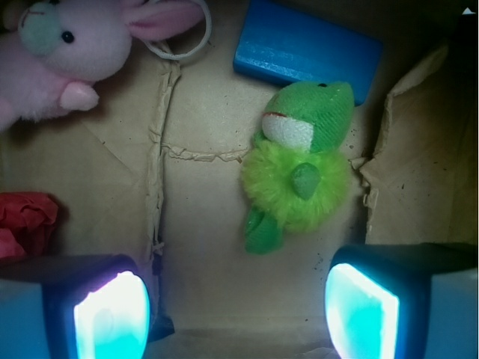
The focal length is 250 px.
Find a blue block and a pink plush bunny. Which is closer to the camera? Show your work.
Blue block: pixel (306, 48), depth ≈ 10.6 cm
Pink plush bunny: pixel (68, 48), depth ≈ 8.1 cm
Depths: 8.1 < 10.6
Answer: pink plush bunny
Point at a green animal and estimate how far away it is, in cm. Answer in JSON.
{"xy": [299, 167], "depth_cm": 8.6}
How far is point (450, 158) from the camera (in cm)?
11.8
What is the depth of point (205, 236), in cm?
12.5
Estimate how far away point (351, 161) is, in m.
0.12
